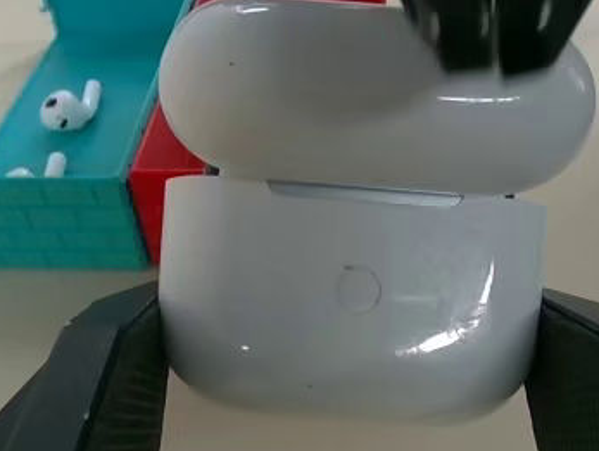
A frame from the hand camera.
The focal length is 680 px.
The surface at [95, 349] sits 7 centimetres from the camera.
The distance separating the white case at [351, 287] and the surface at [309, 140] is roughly 2 centimetres.
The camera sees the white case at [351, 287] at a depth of 8 centimetres.
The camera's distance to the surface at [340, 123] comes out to 8 centimetres.
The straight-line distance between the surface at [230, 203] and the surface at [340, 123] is 2 centimetres.
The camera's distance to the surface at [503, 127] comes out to 8 centimetres.
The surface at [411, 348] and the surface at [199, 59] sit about 4 centimetres from each other.
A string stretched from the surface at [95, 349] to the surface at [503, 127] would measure 5 centimetres.
